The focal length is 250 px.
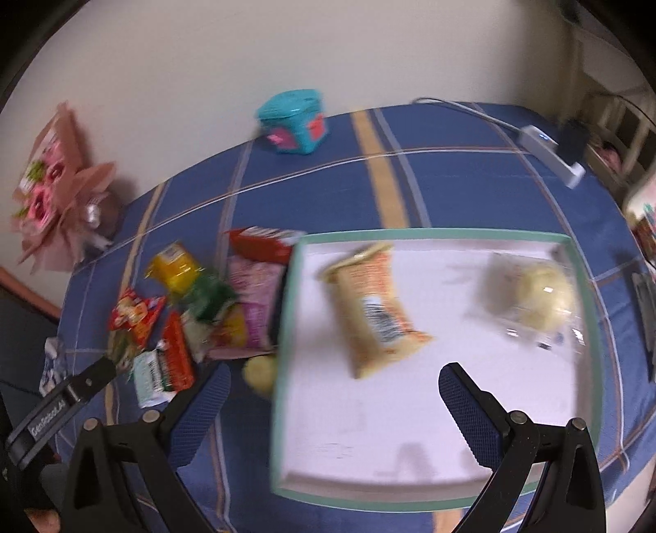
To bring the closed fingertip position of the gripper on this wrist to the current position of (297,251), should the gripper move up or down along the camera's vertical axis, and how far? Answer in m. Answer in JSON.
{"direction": "up", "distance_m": 0.071}

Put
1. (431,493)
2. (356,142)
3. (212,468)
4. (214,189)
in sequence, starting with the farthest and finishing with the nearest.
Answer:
1. (214,189)
2. (356,142)
3. (212,468)
4. (431,493)

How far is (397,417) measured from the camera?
17.9cm

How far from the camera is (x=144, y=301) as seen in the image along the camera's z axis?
0.859ft

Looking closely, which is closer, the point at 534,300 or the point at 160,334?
the point at 534,300

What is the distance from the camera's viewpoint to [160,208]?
0.384m

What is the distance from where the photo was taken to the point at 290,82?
0.313 meters

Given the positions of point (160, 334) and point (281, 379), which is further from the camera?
point (160, 334)

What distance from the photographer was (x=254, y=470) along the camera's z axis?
181 mm

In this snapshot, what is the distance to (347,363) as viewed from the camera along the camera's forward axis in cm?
20.6

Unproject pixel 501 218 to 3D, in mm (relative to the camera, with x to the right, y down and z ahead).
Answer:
(188, -78, 228)

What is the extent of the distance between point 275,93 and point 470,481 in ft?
1.867

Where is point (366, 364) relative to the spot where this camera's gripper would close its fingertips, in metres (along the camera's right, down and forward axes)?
(0.025, 0.020, 0.052)

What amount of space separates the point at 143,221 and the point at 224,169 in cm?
20.4

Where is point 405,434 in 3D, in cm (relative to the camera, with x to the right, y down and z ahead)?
(5.8, 11.7, 17.2)

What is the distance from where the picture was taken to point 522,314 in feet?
0.527

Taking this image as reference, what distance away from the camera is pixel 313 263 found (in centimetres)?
25.0

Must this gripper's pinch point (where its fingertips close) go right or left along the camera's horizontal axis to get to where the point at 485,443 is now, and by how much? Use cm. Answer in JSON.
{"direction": "right", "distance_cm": 5.0}

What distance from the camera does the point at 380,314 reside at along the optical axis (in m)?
0.176

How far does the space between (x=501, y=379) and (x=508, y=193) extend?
22.0cm

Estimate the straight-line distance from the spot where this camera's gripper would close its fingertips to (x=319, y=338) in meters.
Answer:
0.092

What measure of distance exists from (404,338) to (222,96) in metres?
0.462

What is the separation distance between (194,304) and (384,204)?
220 millimetres

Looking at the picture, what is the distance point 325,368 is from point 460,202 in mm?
226

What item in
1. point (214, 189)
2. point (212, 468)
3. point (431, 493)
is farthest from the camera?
point (214, 189)

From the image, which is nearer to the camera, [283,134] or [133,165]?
[283,134]

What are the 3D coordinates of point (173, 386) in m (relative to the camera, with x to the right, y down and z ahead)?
(-0.174, 0.107, 0.221)
